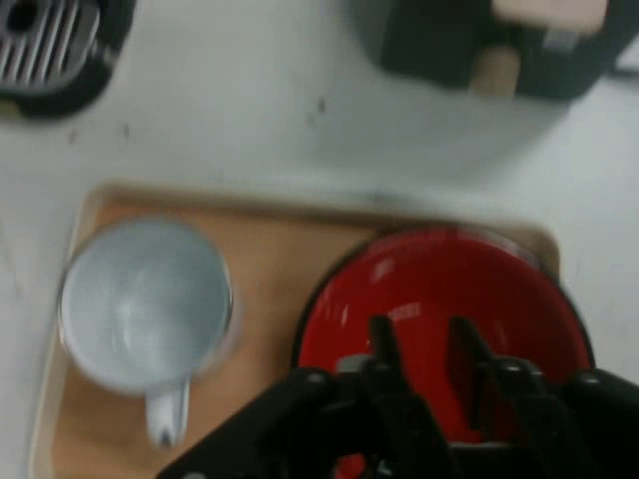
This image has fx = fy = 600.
- red bowl pixel: 449,284
- mug position in the image: 145,300
- tray pixel: 280,254
- the spot at pixel 180,138 camera depth: 41.1 cm.
- the spot at pixel 623,208 to the spot at pixel 304,349 depth separation: 6.3 cm.
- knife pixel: Can't see any knife.
